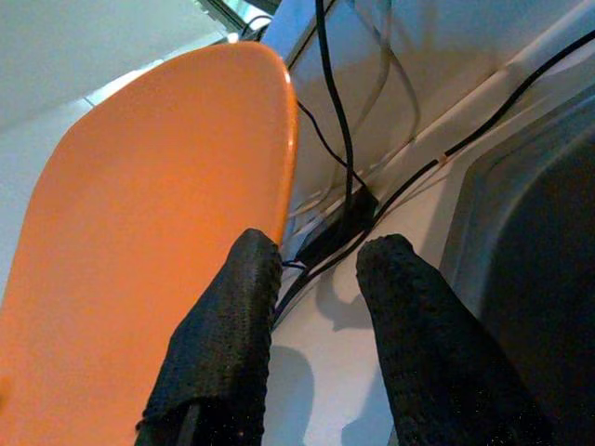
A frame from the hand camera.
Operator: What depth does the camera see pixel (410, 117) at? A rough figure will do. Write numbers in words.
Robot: three hundred ninety-one millimetres
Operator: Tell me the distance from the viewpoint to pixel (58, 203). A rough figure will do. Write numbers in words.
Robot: two hundred forty-one millimetres
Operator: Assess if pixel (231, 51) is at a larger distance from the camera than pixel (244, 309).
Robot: yes
